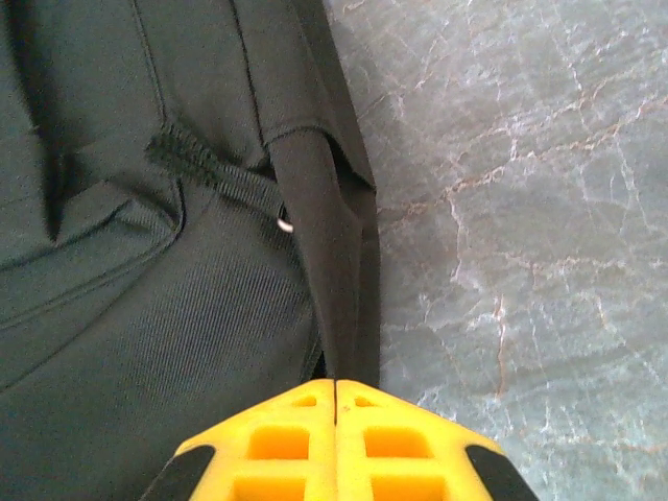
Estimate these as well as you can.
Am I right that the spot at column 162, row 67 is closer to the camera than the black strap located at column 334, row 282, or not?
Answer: no
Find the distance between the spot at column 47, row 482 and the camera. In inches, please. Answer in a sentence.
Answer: The spot at column 47, row 482 lies at roughly 6.4 in from the camera.
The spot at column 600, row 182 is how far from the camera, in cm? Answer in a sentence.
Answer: The estimated depth of the spot at column 600, row 182 from the camera is 16.8 cm.
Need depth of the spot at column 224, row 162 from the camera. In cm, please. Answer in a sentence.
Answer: In this image, the depth of the spot at column 224, row 162 is roughly 13.4 cm.
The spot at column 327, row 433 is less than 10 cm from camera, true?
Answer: yes
